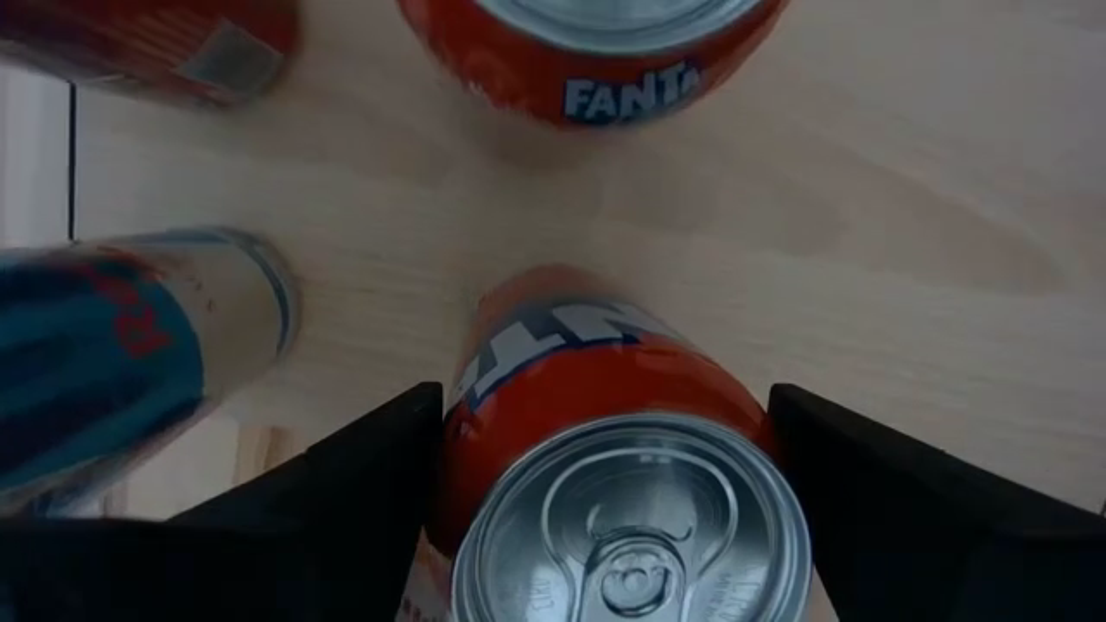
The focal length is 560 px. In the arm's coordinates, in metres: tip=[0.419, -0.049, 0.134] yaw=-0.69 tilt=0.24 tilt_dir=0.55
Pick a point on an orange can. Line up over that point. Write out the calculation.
Orange can: at (605, 467)
Going straight down, the gripper lands at: (608, 413)
Gap right in the picture ≈ -0.005 m
Gap up in the picture ≈ 0.002 m
Picture right, in the arm's axes = (cos(yaw), sin(yaw)) = (cos(-0.69), sin(-0.69)) = (0.771, -0.637)
Picture up, in the arm's axes = (-sin(yaw), cos(yaw)) = (0.637, 0.771)
Move = gap right × picture right + gap up × picture up = -0.005 × (0.771, -0.637) + 0.002 × (0.637, 0.771) = (-0.003, 0.005) m
Target = tip + move = (0.419, -0.049) + (-0.003, 0.005) = (0.416, -0.044) m
Distance to move = √((-0.003)² + 0.005²) = 0.006 m
Lined up to begin with (within 0.02 m)? 0.006 < 0.02, so yes
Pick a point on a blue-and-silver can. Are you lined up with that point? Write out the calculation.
Blue-and-silver can: at (121, 365)
Going straight down, the gripper lands at: (608, 413)
Gap right in the picture ≈ -0.094 m
Gap up in the picture ≈ 0.010 m
Picture right, in the arm's axes = (cos(yaw), sin(yaw)) = (cos(-0.69), sin(-0.69)) = (0.771, -0.637)
Picture up, in the arm's axes = (-sin(yaw), cos(yaw)) = (0.637, 0.771)
Move = gap right × picture right + gap up × picture up = -0.094 × (0.771, -0.637) + 0.010 × (0.637, 0.771) = (-0.066, 0.068) m
Target = tip + move = (0.419, -0.049) + (-0.066, 0.068) = (0.353, 0.019) m
Distance to move = √((-0.066)² + 0.068²) = 0.095 m
Lined up (within 0.02 m)? 0.095 ≥ 0.02, so no
